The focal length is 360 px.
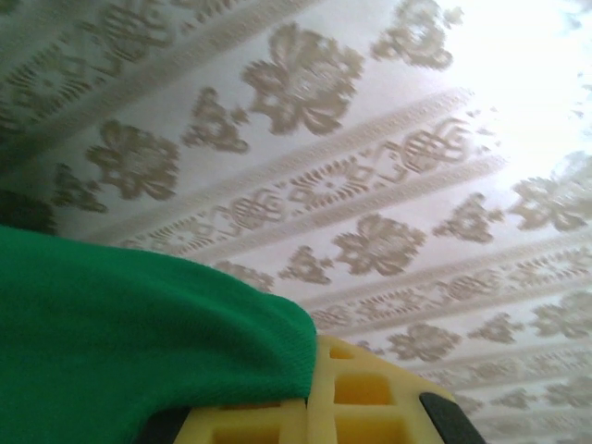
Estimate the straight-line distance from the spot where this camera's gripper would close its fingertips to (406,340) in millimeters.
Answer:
303

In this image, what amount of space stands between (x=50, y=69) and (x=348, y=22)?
0.186m

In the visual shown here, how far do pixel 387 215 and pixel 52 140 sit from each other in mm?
249

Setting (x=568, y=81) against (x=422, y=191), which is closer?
(x=568, y=81)

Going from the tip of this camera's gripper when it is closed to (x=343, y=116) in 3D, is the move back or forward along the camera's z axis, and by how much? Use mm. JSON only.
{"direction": "forward", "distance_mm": 133}

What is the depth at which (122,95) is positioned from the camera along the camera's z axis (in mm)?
230

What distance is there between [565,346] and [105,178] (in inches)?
17.35

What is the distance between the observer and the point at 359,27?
0.638 feet

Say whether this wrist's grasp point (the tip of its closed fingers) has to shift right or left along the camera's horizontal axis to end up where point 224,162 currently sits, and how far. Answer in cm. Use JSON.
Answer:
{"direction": "left", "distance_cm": 5.5}

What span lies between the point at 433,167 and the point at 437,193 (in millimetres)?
22

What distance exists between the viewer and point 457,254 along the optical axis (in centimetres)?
28.7

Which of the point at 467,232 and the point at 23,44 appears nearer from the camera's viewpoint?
the point at 23,44

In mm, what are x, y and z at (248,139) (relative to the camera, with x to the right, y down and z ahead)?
(-34, -56, 242)

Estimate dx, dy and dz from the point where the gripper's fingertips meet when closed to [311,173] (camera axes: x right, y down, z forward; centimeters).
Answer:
(0.7, -6.9, 16.0)

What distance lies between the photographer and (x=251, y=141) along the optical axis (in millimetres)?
243

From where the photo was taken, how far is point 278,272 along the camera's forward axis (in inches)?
12.54

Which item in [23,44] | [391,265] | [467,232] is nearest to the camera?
[23,44]

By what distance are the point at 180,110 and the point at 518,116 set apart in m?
0.210

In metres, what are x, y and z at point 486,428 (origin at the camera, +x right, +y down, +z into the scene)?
(0.244, 0.269, 0.465)

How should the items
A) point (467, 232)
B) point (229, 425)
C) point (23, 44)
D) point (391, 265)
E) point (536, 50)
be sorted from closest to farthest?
point (229, 425) < point (536, 50) < point (23, 44) < point (467, 232) < point (391, 265)

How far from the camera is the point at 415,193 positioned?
256mm

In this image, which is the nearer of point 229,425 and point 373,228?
point 229,425

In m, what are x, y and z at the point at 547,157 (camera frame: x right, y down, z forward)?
(0.160, -0.042, 0.230)

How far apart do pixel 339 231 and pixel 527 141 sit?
5.51 inches

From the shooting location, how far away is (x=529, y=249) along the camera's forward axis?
0.908 feet

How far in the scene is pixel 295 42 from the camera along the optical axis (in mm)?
202

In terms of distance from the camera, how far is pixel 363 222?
276 millimetres
